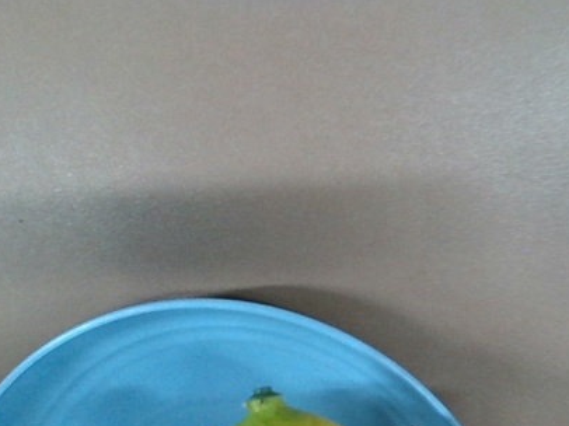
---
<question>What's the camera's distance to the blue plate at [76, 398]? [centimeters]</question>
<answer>20.2cm</answer>
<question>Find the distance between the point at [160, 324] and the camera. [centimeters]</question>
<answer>18.9cm</answer>
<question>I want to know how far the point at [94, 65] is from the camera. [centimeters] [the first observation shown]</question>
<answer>20.4cm</answer>
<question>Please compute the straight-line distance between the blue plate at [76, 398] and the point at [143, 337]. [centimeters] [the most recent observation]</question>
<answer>3.7cm</answer>
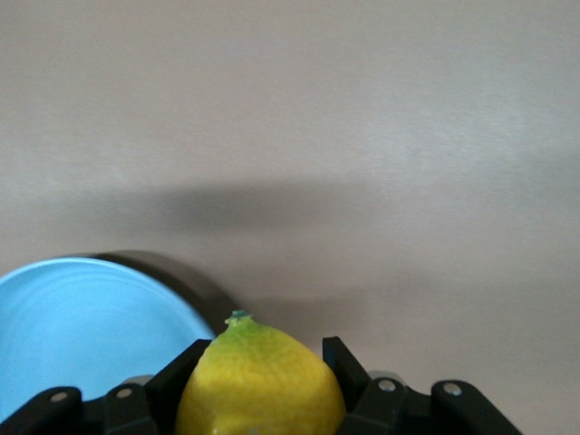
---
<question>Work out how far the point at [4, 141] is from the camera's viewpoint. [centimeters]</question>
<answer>23.8cm</answer>
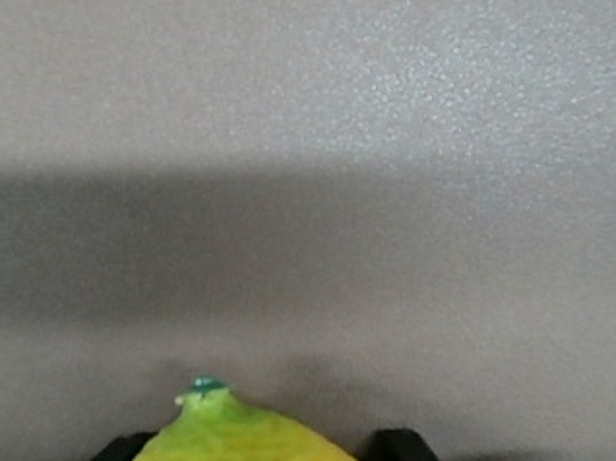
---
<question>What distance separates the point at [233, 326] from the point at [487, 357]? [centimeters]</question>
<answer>5.0cm</answer>
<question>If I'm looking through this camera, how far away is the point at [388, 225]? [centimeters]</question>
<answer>14.6cm</answer>
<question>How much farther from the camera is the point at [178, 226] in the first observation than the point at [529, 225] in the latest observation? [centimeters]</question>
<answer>5.4cm</answer>
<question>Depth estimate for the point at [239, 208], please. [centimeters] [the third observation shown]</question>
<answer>14.6cm</answer>
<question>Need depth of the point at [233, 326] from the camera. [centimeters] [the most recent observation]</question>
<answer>14.8cm</answer>
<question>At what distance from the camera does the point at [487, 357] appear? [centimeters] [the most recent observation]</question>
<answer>14.9cm</answer>
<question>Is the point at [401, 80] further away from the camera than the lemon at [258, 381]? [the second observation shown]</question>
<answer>Yes</answer>
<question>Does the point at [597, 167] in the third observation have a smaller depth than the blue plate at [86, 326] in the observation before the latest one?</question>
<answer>Yes</answer>
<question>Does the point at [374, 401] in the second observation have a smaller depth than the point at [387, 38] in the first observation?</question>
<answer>Yes</answer>
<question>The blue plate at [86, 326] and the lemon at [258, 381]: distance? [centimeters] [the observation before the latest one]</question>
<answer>18.7cm</answer>
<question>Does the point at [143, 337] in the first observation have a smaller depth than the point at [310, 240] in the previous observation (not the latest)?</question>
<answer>Yes</answer>
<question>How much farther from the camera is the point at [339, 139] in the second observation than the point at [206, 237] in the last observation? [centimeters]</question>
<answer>6.8cm</answer>
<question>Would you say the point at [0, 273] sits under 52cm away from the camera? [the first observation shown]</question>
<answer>Yes</answer>
